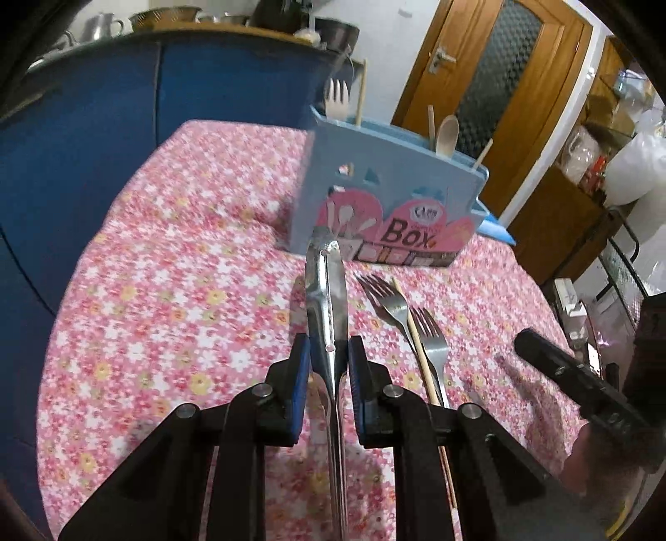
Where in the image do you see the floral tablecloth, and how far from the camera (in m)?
(166, 291), 0.150 m

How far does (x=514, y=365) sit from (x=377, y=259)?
175 millimetres

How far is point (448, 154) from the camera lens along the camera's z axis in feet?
0.694

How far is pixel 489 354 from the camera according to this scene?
19.5cm

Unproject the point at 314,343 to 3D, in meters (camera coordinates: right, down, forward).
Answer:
(-0.008, 0.031, 0.120)

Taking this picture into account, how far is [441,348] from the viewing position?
6.87 inches

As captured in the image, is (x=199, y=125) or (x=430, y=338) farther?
(x=199, y=125)

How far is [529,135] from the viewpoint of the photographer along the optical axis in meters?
0.930

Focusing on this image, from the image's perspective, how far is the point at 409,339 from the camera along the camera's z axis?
0.586 ft

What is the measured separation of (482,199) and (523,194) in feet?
0.902

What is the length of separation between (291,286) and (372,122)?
0.156 meters

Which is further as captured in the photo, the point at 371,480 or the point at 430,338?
the point at 430,338

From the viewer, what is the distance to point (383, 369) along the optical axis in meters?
0.093

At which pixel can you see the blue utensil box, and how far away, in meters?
[387, 195], 0.179 meters

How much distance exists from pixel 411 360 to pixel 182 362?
5.93 inches

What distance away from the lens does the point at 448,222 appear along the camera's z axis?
0.681 feet

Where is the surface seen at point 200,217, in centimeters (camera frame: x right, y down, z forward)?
(-12.4, -5.7, 21.5)

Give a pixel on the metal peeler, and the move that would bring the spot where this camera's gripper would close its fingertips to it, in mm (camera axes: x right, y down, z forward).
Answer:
(326, 291), offset (-3, -28, -1)

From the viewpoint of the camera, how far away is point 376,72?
3.545ft

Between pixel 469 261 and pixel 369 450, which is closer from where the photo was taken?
pixel 369 450
